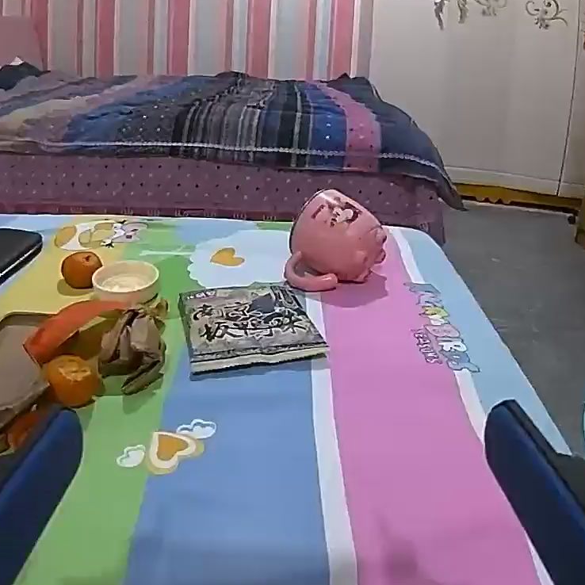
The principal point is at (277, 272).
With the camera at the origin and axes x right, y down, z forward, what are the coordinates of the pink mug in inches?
(2.1, -0.8, 17.4)
